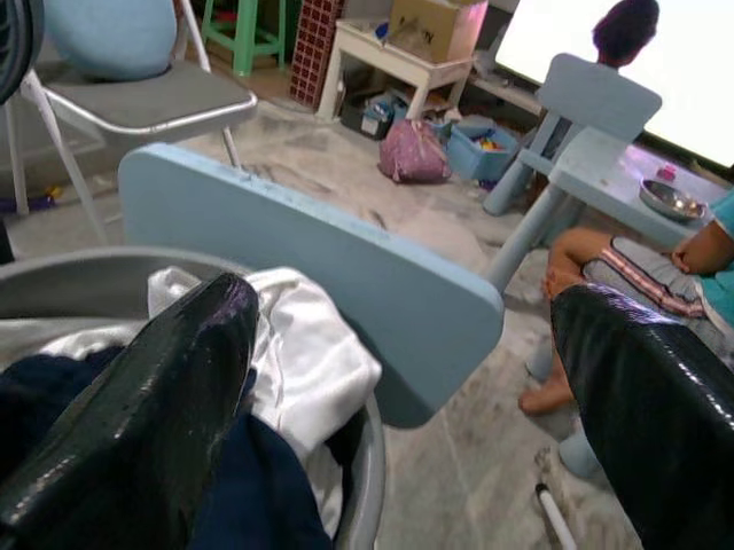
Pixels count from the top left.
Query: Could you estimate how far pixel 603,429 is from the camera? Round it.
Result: 3 inches.
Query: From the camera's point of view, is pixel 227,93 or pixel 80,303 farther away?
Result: Pixel 227,93.
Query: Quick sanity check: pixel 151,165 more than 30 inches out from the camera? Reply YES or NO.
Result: NO.
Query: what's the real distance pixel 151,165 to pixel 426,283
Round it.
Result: 11 inches.
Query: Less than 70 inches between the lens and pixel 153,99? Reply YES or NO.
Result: YES.
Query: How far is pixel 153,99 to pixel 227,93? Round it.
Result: 7 inches.
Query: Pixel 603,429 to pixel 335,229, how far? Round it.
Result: 13 inches.
